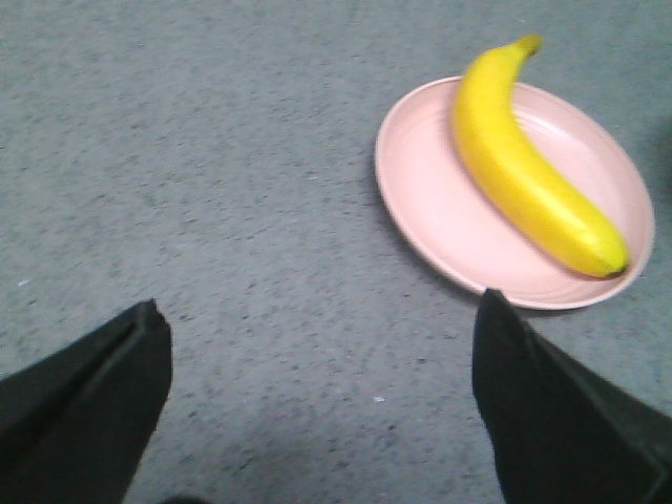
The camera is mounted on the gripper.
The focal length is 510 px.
closer to camera: the point at (x=616, y=479) or the point at (x=4, y=81)?
=> The point at (x=616, y=479)
distance from camera to the point at (x=238, y=159)? Give it in cm.
=> 35.6 centimetres
Tell me by how much the point at (x=320, y=182) is farther from the camera than the point at (x=584, y=420). Give it in cm.
=> 28.1 centimetres
Okay, the point at (x=376, y=360) versus the point at (x=306, y=138): which one's closer to the camera?
=> The point at (x=376, y=360)
